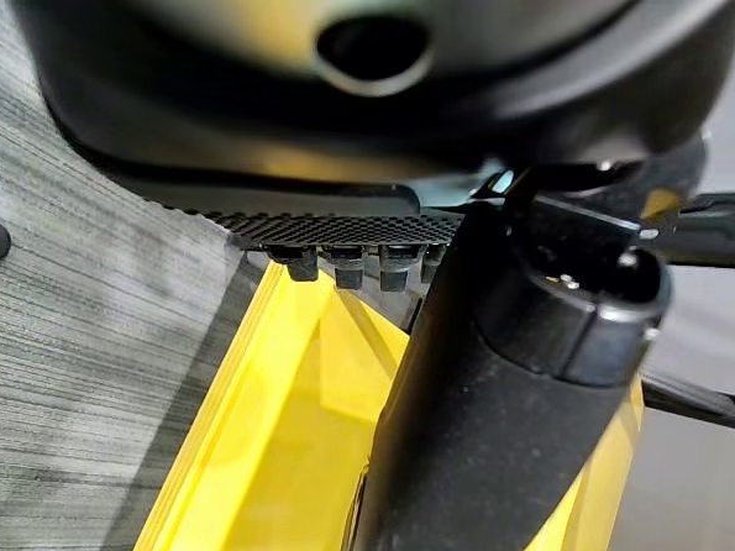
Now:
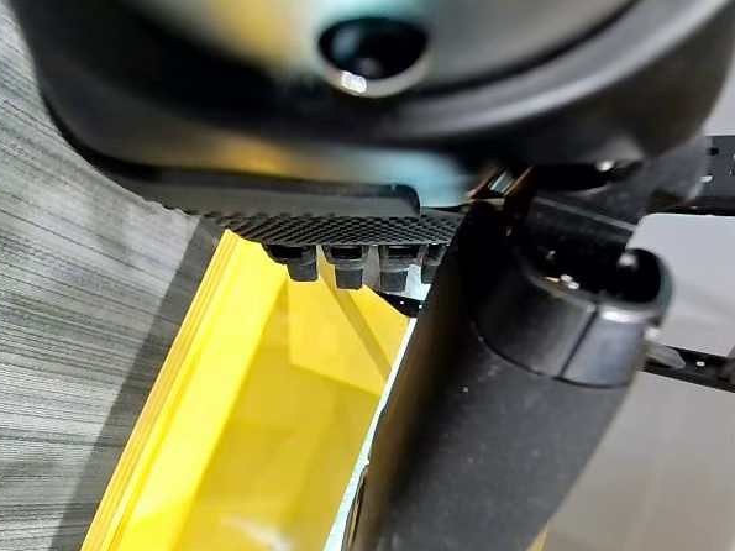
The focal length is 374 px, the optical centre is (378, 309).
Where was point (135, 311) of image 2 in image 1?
[175, 355]
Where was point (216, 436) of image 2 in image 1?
[248, 482]
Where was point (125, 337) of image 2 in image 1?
[164, 380]
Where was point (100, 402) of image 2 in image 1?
[138, 443]
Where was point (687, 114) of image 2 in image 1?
on the gripper
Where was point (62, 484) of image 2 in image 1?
[97, 526]
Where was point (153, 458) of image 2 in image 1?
[186, 505]
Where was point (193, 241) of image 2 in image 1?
[231, 286]
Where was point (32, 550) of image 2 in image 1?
out of view
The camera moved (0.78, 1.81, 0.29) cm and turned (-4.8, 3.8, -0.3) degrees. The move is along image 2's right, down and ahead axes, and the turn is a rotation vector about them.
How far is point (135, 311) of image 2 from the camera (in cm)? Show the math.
In image 1: (175, 355)
Lens distortion: small
With the camera's turn undone = (175, 355) rotated by (4.8, -3.8, 0.3) degrees = (143, 323)
Parallax in y = 323 - 311 = 12 px
Pixels from centre = 323 - 309 = 14 px
Depth = (focal length * move down - pixels from centre * move ahead) / parallax = (374 * 1.81 - 14 * 0.29) / 12 = (676.94 - 4.06) / 12 = 672.88 / 12 = 56.1 cm
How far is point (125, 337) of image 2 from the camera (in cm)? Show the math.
In image 1: (164, 380)
Lens distortion: small
With the camera's turn undone = (164, 380) rotated by (4.8, -3.8, 0.3) degrees = (132, 349)
Parallax in y = 349 - 337 = 12 px
Pixels from centre = 349 - 309 = 40 px
Depth = (focal length * move down - pixels from centre * move ahead) / parallax = (374 * 1.81 - 40 * 0.29) / 12 = (676.94 - 11.6) / 12 = 665.34 / 12 = 55.4 cm
